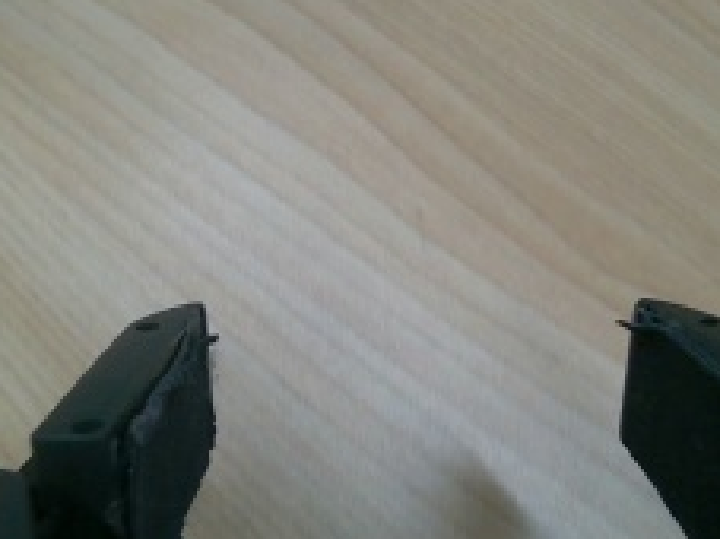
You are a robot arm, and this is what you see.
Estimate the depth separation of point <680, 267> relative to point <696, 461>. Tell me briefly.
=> Relative to point <696, 461>, point <680, 267> is further back by 7.8 cm.
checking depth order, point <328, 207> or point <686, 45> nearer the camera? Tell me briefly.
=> Looking at point <328, 207> and point <686, 45>, what sits nearer the lens is point <328, 207>.
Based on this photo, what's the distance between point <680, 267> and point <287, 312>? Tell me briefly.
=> Going straight from point <680, 267> to point <287, 312> covers 9.1 cm.
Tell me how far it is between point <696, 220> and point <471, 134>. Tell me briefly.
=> The direct distance between point <696, 220> and point <471, 134> works out to 5.8 cm.
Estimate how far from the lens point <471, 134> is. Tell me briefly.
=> Point <471, 134> is at a depth of 16.5 cm.
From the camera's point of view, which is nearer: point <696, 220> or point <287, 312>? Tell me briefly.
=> Between point <696, 220> and point <287, 312>, the one more in the foreground is point <287, 312>.
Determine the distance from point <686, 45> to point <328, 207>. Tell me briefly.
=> The estimated distance from point <328, 207> to point <686, 45> is 12.2 cm.
